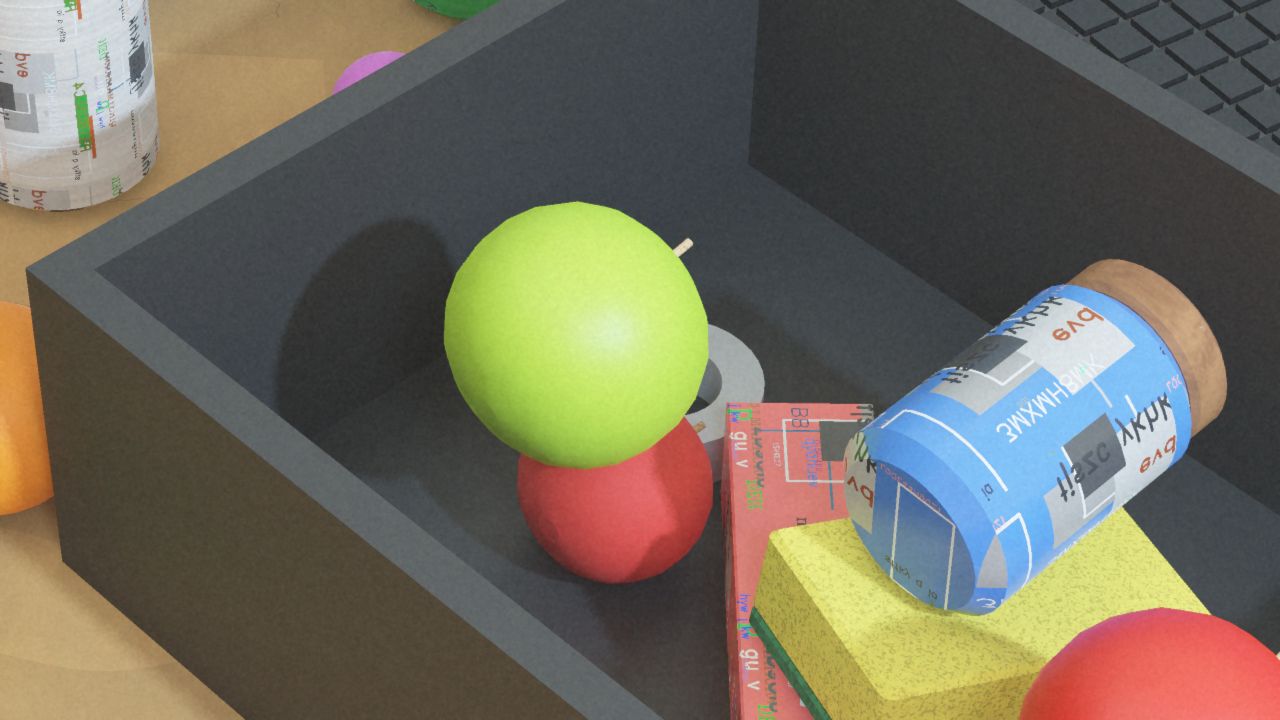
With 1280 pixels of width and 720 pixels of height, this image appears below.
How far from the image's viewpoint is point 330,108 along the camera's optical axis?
1.007m

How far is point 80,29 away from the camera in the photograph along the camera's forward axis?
1.095m

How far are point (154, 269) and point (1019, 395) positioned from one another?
252mm

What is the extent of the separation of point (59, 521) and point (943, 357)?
0.955 ft

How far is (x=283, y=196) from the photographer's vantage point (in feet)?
3.271

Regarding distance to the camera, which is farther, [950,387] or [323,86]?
[323,86]

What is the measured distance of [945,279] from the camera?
1126 millimetres

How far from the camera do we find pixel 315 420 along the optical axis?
1068 millimetres

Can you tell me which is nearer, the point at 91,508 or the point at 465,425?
the point at 91,508

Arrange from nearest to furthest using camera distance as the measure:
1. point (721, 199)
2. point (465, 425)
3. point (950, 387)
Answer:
1. point (950, 387)
2. point (465, 425)
3. point (721, 199)

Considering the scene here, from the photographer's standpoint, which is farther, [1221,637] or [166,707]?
[166,707]

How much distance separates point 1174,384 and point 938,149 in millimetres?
198

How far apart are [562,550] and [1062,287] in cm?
17.4

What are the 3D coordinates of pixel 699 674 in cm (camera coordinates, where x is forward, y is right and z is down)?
(100.5, 1.8, 9.3)

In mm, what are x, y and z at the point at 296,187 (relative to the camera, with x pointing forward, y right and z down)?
(999, -101, -51)

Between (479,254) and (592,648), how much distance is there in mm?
132

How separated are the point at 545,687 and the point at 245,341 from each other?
21.7 centimetres

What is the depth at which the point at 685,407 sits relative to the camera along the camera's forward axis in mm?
961

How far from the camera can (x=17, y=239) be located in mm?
1140

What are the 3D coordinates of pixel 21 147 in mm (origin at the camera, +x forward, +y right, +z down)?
(1125, -205, -70)

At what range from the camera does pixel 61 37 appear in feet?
3.589

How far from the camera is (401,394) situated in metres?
1.087

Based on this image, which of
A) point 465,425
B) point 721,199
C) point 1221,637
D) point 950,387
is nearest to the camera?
point 1221,637
